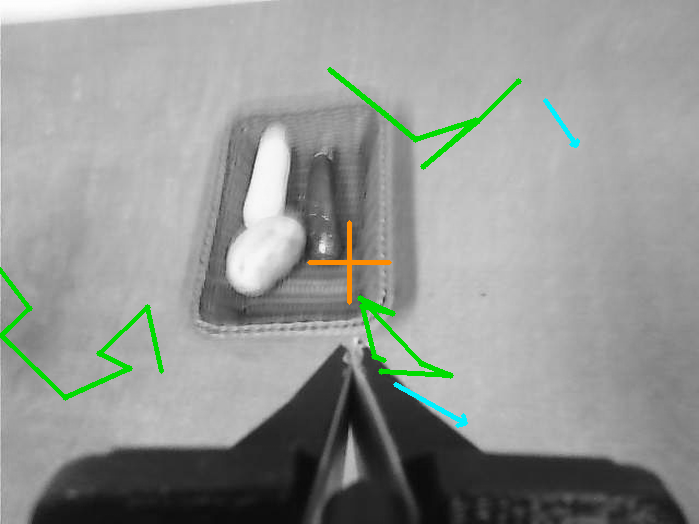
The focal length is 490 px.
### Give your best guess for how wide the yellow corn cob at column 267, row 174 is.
40 millimetres

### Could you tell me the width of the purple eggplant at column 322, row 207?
30 millimetres

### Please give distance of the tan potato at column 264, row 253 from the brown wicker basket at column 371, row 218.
115 millimetres

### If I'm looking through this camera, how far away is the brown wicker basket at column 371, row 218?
504 millimetres

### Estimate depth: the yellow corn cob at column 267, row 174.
538 millimetres

